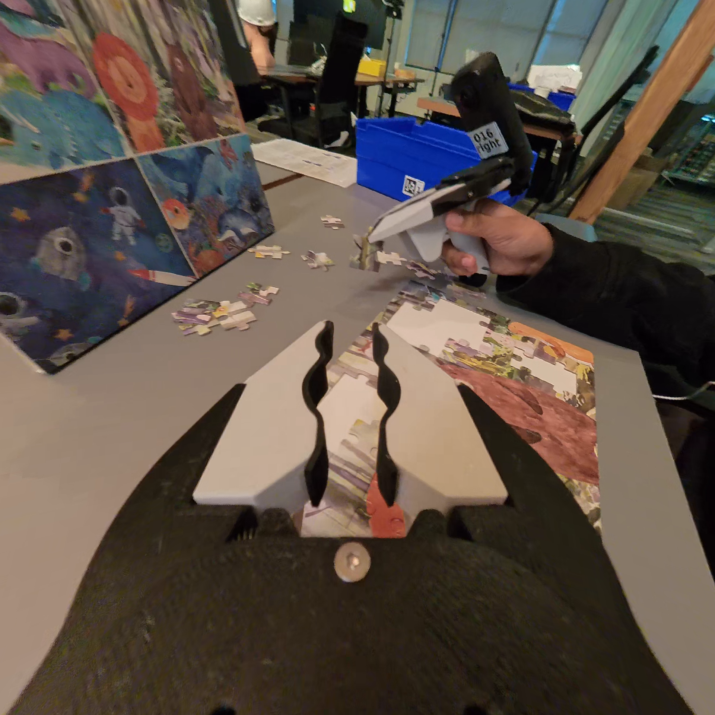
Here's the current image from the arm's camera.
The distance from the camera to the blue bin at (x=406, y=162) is 52.8 centimetres.
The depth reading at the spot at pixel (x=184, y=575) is 4.8 centimetres.
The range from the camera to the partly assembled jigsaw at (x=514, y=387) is 27.2 centimetres.
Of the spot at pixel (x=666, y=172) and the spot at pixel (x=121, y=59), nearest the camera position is the spot at pixel (x=121, y=59).
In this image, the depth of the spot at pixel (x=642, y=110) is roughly 192.9 centimetres.
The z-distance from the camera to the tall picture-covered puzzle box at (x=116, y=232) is 24.3 centimetres.
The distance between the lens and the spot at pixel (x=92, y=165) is 22.3 centimetres.
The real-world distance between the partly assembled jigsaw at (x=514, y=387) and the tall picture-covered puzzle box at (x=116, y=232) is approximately 36.3 centimetres.
